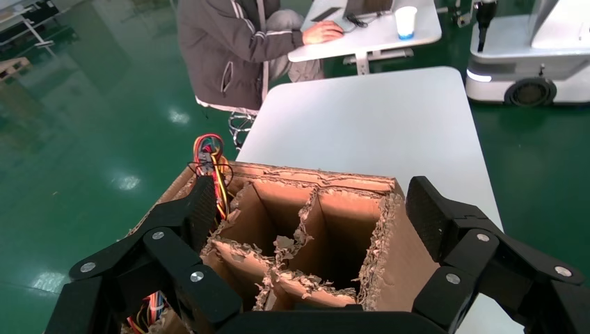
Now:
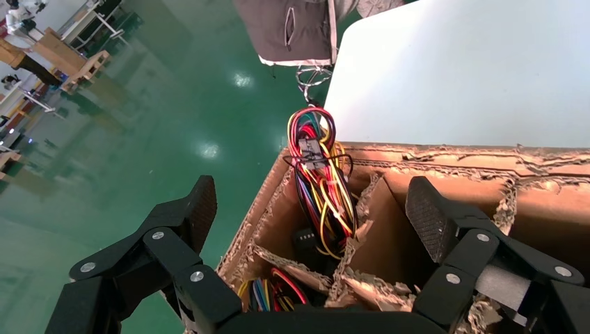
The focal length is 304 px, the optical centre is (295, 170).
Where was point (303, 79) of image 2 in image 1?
[234, 124]
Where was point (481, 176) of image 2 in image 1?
[302, 186]
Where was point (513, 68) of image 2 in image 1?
[376, 139]
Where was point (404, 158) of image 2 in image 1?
[264, 173]
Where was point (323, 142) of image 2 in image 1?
[213, 155]
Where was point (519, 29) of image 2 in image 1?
[384, 113]
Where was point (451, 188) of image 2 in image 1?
[286, 193]
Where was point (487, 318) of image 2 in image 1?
[285, 257]
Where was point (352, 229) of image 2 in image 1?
[225, 214]
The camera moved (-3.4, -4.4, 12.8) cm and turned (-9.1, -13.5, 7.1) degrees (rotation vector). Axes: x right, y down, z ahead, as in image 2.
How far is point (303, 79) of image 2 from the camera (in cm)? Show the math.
In image 1: (234, 124)
Lens distortion: small
Without the rotation = (234, 124) rotated by (9.1, 13.5, -7.1) degrees = (297, 78)
Disparity in x = 297 - 303 = -6 px, too small to triangulate
Estimated depth: about 168.0 cm
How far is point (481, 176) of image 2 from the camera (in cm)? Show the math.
In image 1: (302, 186)
Lens distortion: small
Without the rotation = (302, 186) rotated by (9.1, 13.5, -7.1) degrees = (375, 132)
Disparity in x = 375 - 481 = -106 px
Pixels from centre = 375 - 295 = 80 px
Depth = (focal length * move right - pixels from centre * move ahead) / disparity = (304 * (-3.4) - 80 * 12.8) / (-106) = (-1033.6 - 1024) / (-106) = -2057.6 / (-106) = 19.4 cm
